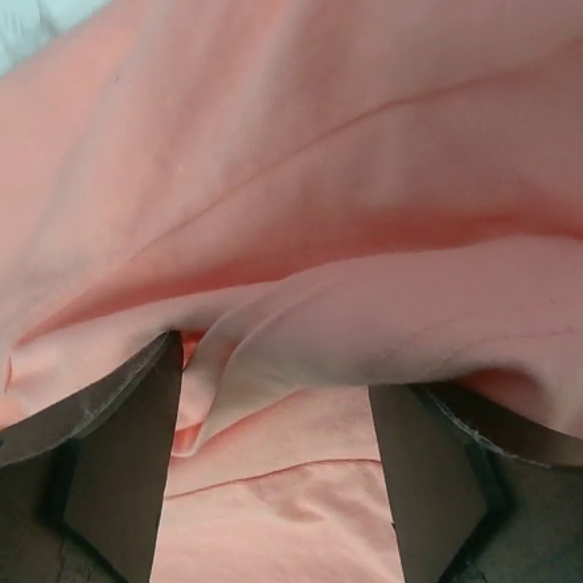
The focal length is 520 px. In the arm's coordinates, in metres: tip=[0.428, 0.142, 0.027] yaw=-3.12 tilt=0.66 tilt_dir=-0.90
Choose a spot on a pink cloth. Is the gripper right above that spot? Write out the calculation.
Pink cloth: pixel (361, 168)
Where the gripper would land: (274, 345)
Error right in the image ≈ 0.020 m
Error up in the image ≈ 0.050 m
Image right, in the arm's axes = (cos(yaw), sin(yaw)) = (cos(-3.12), sin(-3.12)) = (-1.000, -0.022)
Image up, in the arm's axes = (-sin(yaw), cos(yaw)) = (0.022, -1.000)
Move = error right · image right + error up · image up = 0.020 · (-1.000, -0.022) + 0.050 · (0.022, -1.000) = (-0.019, -0.050) m
New position = tip + move = (0.428, 0.142) + (-0.019, -0.050) = (0.409, 0.092) m
Length of the move = √((-0.019)² + (-0.050)²) = 0.053 m
Lined up (within 0.02 m)? 0.053 ≥ 0.02, so no
